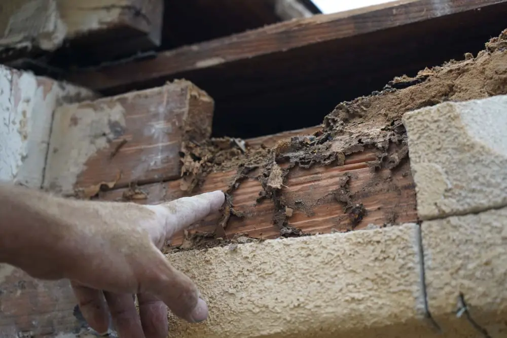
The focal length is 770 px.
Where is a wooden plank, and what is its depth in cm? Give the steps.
Pixel: (300, 196)
Opposite edges: (102, 198), (414, 193)
Size in pixels = sqrt((414 - 102)**2 + (198 - 193)**2) = 312 px
Actual size ~ 32.6 cm
Depth = focal length * actual size / size in pixels = 770 * 32.6 / 312 = 80.5 cm
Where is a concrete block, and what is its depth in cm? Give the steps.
Pixel: (310, 286)
Opposite edges: (170, 319), (420, 278)
Size in pixels = sqrt((420 - 170)**2 + (319 - 278)**2) = 253 px
Actual size ~ 23.8 cm
Depth = focal length * actual size / size in pixels = 770 * 23.8 / 253 = 72.4 cm
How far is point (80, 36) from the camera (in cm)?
103.8
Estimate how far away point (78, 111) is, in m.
1.01
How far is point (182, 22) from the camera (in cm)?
120.8
